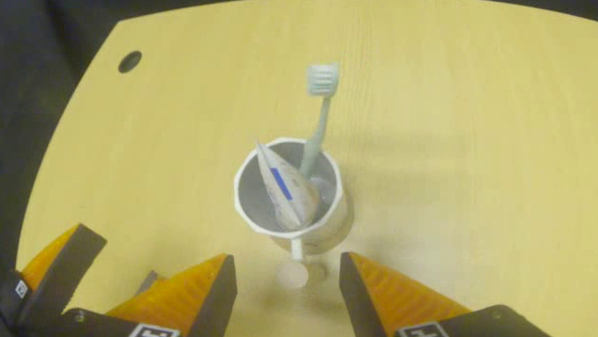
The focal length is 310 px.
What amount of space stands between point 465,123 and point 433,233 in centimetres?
14.1

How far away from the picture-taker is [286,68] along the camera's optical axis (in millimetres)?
368

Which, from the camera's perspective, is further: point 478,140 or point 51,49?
point 51,49

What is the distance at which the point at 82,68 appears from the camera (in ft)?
2.21

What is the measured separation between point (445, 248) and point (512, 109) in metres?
0.20

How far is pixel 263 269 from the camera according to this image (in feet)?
0.95

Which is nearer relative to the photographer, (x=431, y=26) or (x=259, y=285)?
(x=259, y=285)

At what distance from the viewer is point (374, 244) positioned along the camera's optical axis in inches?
10.97

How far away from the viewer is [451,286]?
0.24 m

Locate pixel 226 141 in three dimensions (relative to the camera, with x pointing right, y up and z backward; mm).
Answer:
(-86, 35, -348)

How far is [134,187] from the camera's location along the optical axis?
1.148 feet

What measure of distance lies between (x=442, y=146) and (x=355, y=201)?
0.11 m

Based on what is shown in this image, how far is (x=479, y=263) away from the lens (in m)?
0.24

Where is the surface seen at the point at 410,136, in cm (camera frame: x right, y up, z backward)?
(12.0, 3.7, -30.5)

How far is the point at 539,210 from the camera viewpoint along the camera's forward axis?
0.24 metres

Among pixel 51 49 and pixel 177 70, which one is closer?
pixel 177 70

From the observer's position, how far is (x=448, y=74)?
0.32 metres

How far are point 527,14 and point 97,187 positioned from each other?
73.9 centimetres

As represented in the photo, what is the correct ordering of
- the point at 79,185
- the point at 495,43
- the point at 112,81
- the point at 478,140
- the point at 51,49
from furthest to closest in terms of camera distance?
the point at 51,49 > the point at 112,81 > the point at 79,185 > the point at 495,43 > the point at 478,140

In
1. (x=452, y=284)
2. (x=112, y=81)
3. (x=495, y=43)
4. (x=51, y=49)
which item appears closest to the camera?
(x=452, y=284)

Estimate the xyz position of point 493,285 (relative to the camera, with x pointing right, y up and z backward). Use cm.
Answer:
(19.2, -14.1, -23.3)

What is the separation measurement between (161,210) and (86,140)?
8.43 inches

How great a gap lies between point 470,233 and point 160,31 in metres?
0.59
